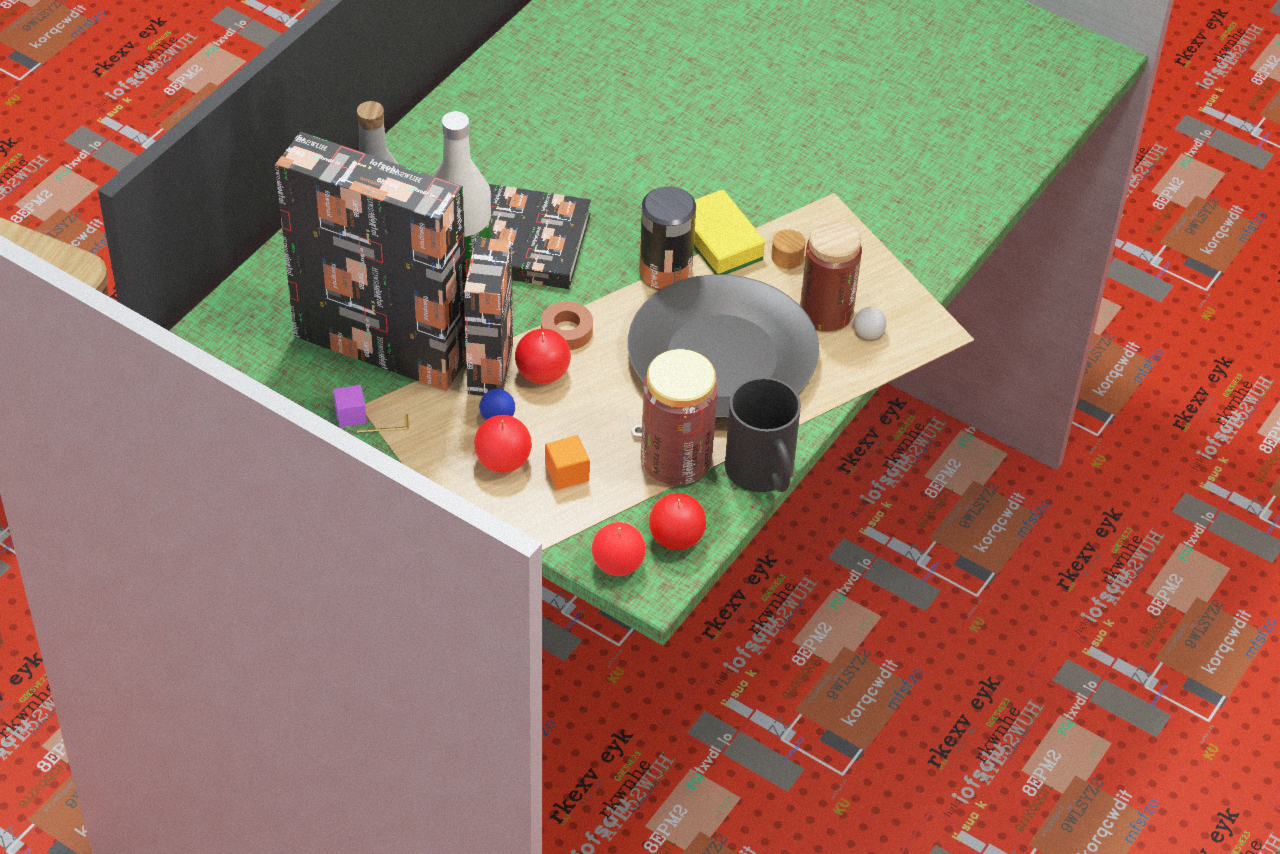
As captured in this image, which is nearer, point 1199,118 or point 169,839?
point 169,839

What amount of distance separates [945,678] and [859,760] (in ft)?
0.664

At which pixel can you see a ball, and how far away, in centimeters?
(496,404), 304.5 centimeters

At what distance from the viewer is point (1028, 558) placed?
4.085 meters

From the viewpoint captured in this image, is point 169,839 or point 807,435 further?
point 169,839

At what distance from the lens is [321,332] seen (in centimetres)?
312.6

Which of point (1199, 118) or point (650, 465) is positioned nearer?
point (650, 465)

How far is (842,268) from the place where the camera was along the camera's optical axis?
309.6 centimetres

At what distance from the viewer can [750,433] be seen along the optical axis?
9.670 feet

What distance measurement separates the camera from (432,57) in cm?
345.4

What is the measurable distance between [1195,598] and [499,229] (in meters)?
1.401

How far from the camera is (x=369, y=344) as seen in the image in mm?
3104

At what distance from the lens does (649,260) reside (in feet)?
10.462

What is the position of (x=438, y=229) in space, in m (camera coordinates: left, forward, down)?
(0.223, 2.897, -0.219)

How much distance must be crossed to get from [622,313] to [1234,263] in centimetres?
168.6

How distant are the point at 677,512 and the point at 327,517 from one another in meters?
0.483

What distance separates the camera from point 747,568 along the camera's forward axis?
405.6 cm

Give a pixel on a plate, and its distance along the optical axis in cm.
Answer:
[727, 331], 317.7 cm

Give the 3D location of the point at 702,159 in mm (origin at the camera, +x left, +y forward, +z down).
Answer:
(-81, 3376, -346)
